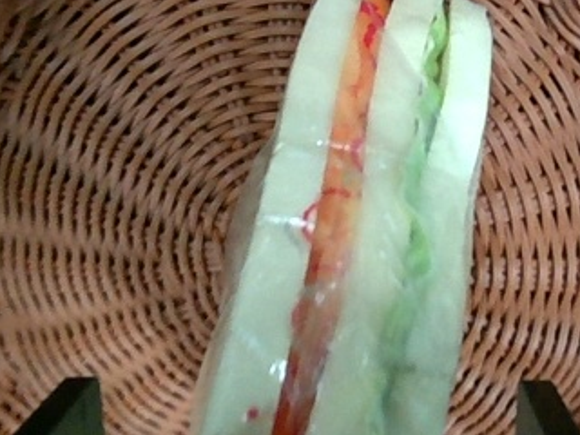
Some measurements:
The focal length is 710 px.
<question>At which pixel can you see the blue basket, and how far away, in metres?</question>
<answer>The camera can't see the blue basket from here.</answer>
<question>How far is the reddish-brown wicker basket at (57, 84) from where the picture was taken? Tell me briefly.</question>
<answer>Somewhere near 0.228 m.</answer>
